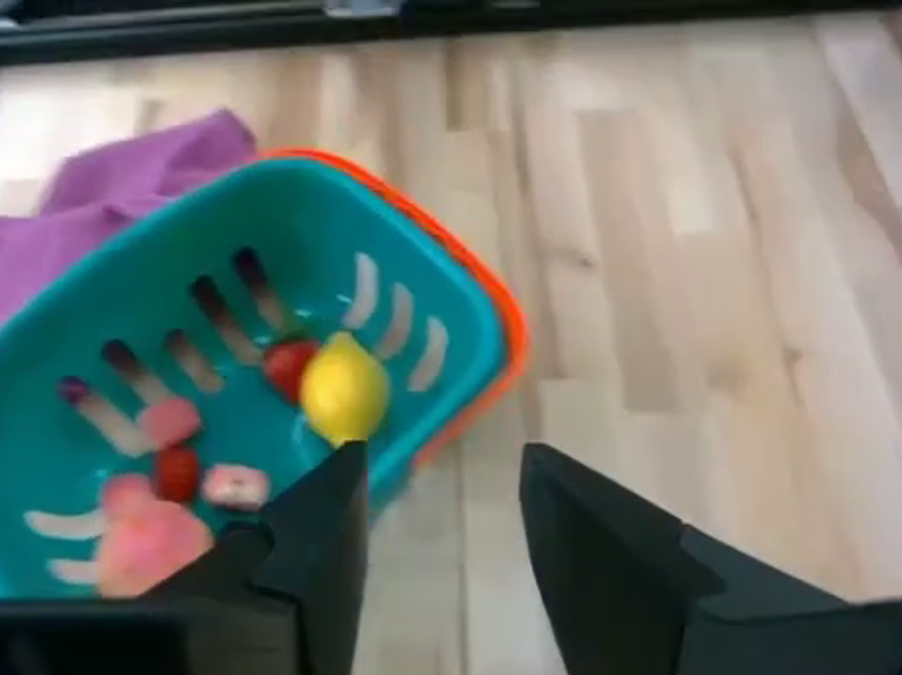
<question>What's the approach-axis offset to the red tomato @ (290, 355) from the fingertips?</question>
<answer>Roughly 226 mm.</answer>
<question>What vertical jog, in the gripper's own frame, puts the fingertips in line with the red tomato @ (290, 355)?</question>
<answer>60 mm down.</answer>
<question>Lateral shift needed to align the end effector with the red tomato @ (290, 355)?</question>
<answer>64 mm left.</answer>
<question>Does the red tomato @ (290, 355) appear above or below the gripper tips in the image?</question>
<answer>Above.</answer>
